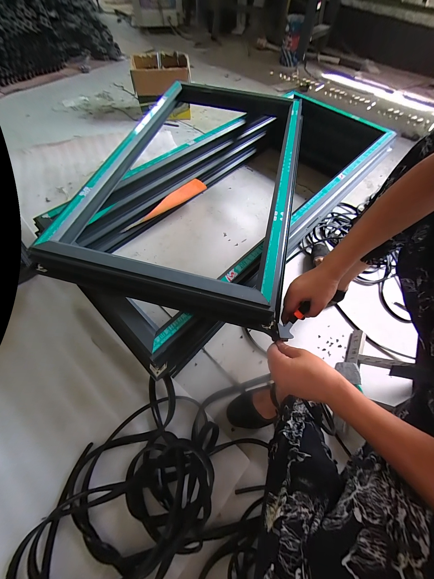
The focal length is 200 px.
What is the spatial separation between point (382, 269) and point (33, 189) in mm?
1619

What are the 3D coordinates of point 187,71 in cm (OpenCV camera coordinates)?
(-16.9, -124.3, 115.2)

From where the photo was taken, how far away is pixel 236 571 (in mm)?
445

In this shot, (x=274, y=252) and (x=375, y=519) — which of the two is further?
(x=274, y=252)

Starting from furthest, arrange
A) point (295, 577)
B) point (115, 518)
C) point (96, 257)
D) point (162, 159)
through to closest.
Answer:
point (162, 159) > point (115, 518) > point (96, 257) > point (295, 577)

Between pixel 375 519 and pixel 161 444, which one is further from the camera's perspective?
pixel 161 444

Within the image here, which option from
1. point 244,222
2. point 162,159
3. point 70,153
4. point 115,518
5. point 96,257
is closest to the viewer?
point 96,257

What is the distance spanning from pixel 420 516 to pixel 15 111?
221.6cm

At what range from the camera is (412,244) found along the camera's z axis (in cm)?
42.2

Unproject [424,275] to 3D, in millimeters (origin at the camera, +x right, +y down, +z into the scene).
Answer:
(399, -26, 389)

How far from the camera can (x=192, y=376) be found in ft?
2.082

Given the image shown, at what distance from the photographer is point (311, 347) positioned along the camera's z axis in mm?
679

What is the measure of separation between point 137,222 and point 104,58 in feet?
6.943

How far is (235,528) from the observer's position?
0.468 meters

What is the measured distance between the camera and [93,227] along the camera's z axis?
0.688m

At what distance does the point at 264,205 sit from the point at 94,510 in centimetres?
119.6

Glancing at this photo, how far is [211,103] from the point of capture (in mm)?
871

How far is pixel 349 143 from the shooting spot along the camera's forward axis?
1.011 m

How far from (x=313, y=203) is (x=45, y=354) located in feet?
3.140

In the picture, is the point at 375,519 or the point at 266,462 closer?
the point at 375,519

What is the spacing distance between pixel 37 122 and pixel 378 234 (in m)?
1.974

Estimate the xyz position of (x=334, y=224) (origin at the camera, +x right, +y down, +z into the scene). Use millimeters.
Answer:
(548, -301, 938)

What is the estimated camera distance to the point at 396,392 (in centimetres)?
61.8
